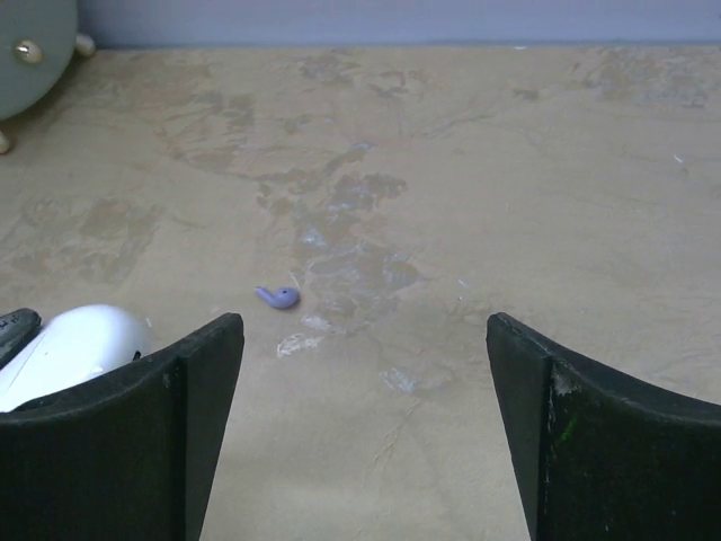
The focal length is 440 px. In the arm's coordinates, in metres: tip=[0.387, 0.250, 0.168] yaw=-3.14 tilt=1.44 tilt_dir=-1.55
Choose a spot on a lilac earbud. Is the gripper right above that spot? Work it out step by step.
Lilac earbud: pixel (286, 298)
Spot straight below the gripper: (398, 426)
Offset right in the image ≈ -0.076 m
Offset up in the image ≈ 0.088 m
Image right, in the arm's axes = (cos(yaw), sin(yaw)) = (cos(-3.14), sin(-3.14)) = (-1.000, -0.002)
Image up, in the arm's axes = (-sin(yaw), cos(yaw)) = (0.002, -1.000)
Move = offset right × image right + offset up × image up = -0.076 × (-1.000, -0.002) + 0.088 × (0.002, -1.000) = (0.076, -0.088) m
New position = tip + move = (0.387, 0.250) + (0.076, -0.088) = (0.463, 0.162) m
Length of the move = √(0.076² + (-0.088)²) = 0.116 m
Lined up (within 0.02 m)? 0.116 ≥ 0.02, so no
